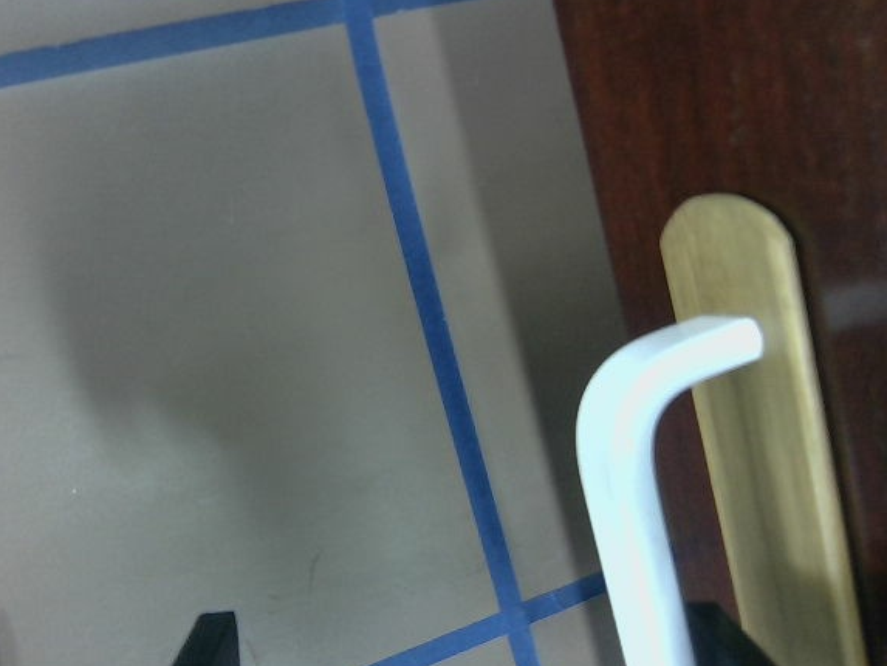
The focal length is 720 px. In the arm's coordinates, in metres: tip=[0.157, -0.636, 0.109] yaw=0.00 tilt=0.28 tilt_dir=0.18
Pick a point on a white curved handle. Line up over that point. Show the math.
White curved handle: pixel (627, 395)
Going straight down, the gripper lands at: (349, 502)
Error right in the image ≈ 0.025 m
Error up in the image ≈ 0.053 m
Image right, in the arm's axes = (cos(yaw), sin(yaw)) = (cos(0.00), sin(0.00)) = (1.000, 0.000)
Image up, in the arm's axes = (-sin(yaw), cos(yaw)) = (0.000, 1.000)
Move = error right × image right + error up × image up = 0.025 × (1.000, 0.000) + 0.053 × (0.000, 1.000) = (0.025, 0.053) m
Goal = tip + move = (0.157, -0.636) + (0.025, 0.053) = (0.182, -0.583) m
Distance to move = √(0.025² + 0.053²) = 0.059 m
Already lined up (within 0.02 m)? 0.059 ≥ 0.02, so no
